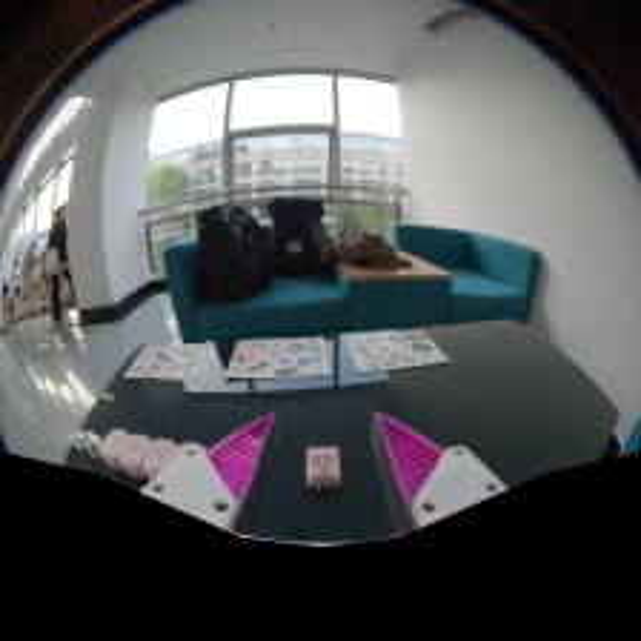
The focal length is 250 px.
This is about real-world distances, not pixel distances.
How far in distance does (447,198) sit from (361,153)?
1.256 m

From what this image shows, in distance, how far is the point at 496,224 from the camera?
4.080ft

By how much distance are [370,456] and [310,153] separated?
9.668 feet

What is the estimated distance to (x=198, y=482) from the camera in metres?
0.071

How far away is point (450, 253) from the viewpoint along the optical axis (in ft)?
4.861

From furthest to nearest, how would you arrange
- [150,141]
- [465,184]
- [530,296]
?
[150,141] > [465,184] > [530,296]

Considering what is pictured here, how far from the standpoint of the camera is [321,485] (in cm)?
24.7

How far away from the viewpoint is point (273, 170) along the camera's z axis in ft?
7.944

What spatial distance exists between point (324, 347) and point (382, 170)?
2.740 metres

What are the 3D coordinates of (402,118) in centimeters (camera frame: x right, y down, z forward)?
(96.3, -239.2, 211.1)

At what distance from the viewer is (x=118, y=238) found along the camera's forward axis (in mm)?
1858

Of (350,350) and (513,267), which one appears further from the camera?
(513,267)

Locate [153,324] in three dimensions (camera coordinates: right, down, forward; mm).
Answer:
(-1446, 44, 1801)

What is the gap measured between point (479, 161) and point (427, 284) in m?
1.248

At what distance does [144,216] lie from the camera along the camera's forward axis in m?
2.293

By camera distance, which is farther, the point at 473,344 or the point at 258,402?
the point at 473,344

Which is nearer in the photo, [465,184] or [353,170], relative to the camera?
[465,184]

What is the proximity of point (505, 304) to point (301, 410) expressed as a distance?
3.763ft

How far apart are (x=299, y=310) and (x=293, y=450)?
0.617m

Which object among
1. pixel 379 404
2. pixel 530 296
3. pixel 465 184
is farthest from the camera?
pixel 465 184

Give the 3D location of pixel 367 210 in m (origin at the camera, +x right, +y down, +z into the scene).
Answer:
(0.527, -1.238, 2.615)

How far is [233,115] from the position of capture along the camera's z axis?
6.720ft

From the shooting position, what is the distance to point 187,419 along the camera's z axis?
345mm
